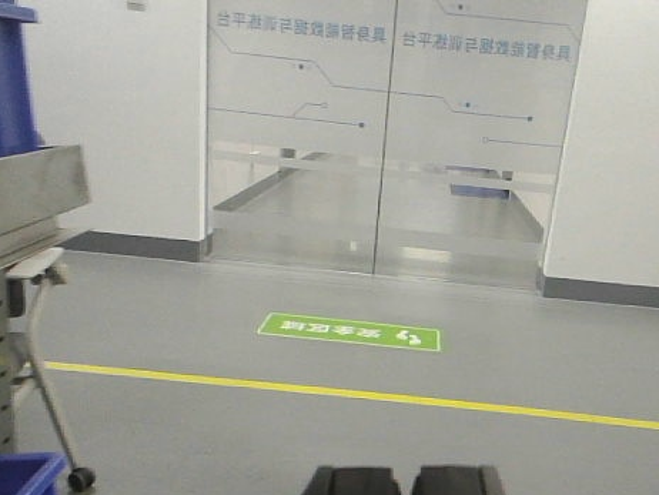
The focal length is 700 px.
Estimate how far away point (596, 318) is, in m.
3.415
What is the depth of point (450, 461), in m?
2.032
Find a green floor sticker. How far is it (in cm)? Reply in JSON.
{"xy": [350, 333], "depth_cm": 293.6}
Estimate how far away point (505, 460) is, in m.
2.046
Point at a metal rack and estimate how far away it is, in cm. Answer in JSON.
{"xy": [19, 191], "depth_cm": 71.7}
